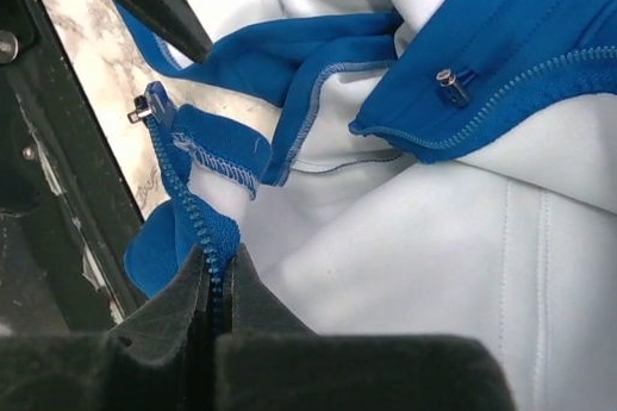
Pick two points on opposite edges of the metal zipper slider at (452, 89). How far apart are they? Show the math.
True span ≈ 2.2 cm
Opposite edges: (441, 72), (464, 105)
Apparent span = √((464 - 441)² + (105 - 72)²) = 40 px
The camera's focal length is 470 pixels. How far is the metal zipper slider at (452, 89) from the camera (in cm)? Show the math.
Distance = focal length × true span / apparent span = 470 × 2.2 / 40 = 25.9 cm
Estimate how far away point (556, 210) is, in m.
0.206
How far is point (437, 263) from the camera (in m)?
0.207
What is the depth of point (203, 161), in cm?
14.7
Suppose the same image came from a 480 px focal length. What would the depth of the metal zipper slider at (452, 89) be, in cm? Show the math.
Distance = focal length × true span / apparent span = 480 × 2.2 / 40 = 26.4 cm
